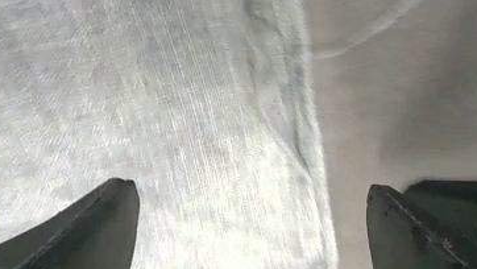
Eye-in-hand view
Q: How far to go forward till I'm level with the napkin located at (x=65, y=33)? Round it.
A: 5 centimetres
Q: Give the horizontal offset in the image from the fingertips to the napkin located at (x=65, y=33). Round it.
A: left by 6 centimetres
